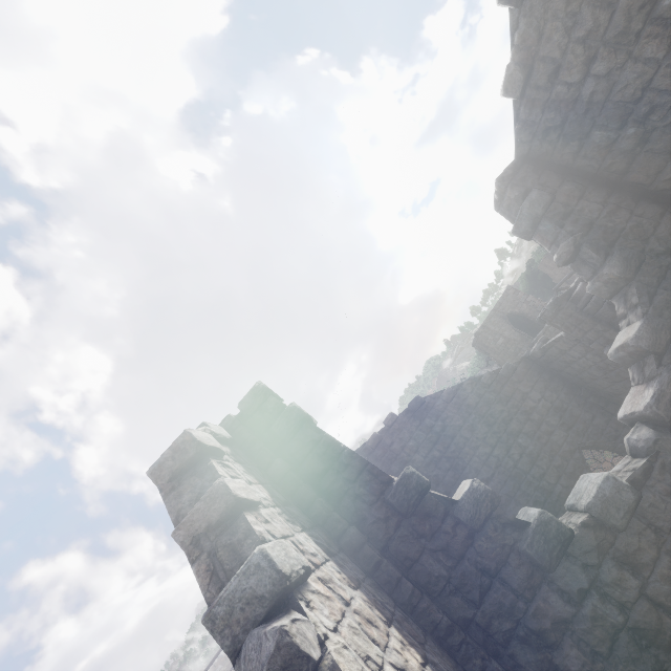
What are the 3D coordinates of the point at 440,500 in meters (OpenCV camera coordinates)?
(1.69, 2.64, 5.37)

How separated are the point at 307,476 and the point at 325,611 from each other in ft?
9.71

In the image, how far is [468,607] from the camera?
476 centimetres

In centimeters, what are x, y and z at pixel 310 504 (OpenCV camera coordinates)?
(-40, 278, 550)

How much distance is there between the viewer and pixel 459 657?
4348 millimetres

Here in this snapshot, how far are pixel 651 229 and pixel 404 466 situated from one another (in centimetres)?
1124

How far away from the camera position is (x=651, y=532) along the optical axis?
465cm

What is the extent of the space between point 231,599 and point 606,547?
5.07 meters

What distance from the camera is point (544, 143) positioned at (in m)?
7.22

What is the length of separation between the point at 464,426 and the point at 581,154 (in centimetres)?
1056

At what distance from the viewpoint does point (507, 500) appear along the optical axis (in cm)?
1288

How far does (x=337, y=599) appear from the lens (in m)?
3.44

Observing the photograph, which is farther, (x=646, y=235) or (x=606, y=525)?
(x=646, y=235)

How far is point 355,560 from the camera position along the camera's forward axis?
5047 mm

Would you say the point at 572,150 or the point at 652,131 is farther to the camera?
the point at 572,150

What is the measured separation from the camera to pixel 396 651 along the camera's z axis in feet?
11.0

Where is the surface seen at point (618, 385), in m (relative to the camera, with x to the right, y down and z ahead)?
(10.29, 1.81, 12.22)

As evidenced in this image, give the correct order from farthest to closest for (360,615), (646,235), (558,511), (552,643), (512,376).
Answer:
1. (512,376)
2. (558,511)
3. (646,235)
4. (552,643)
5. (360,615)

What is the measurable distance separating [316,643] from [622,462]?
5711 millimetres

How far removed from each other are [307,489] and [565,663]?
4.02 metres

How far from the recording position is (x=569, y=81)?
612 centimetres

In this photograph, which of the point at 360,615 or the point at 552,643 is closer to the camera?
the point at 360,615

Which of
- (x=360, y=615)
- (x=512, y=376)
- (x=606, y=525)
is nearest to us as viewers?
(x=360, y=615)
